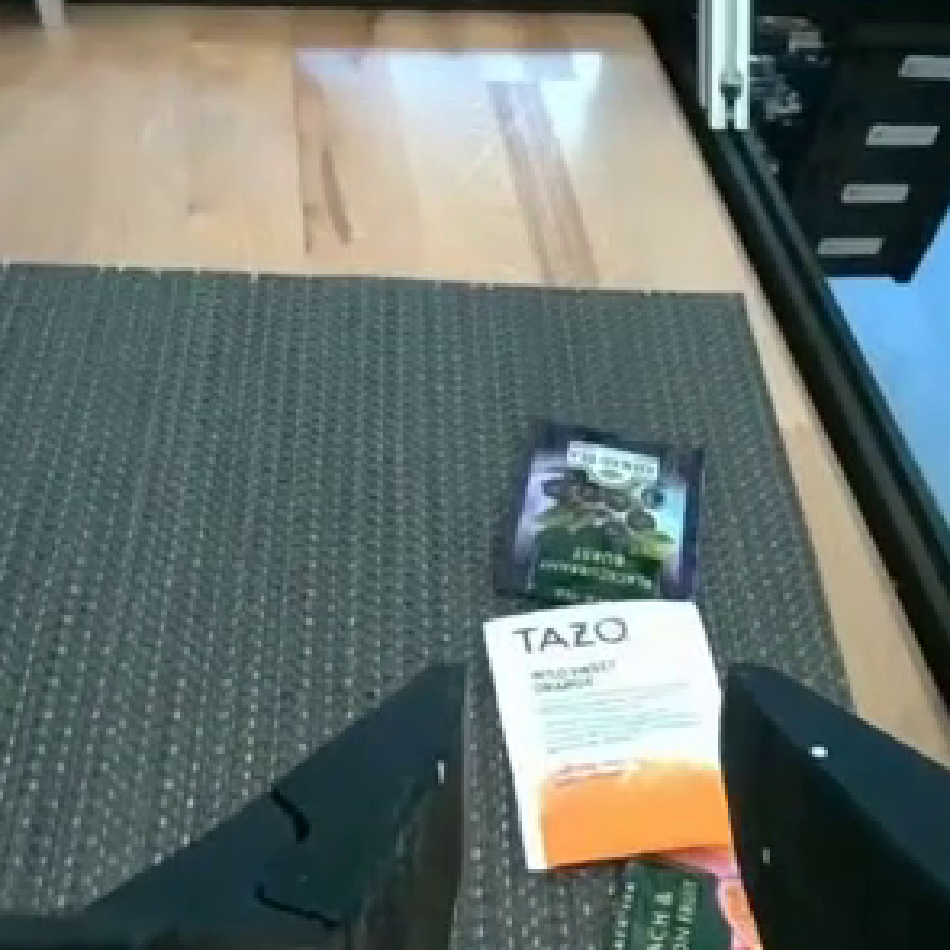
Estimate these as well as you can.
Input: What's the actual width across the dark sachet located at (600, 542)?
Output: 6.2 cm
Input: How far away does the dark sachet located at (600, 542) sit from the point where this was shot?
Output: 35.1 cm
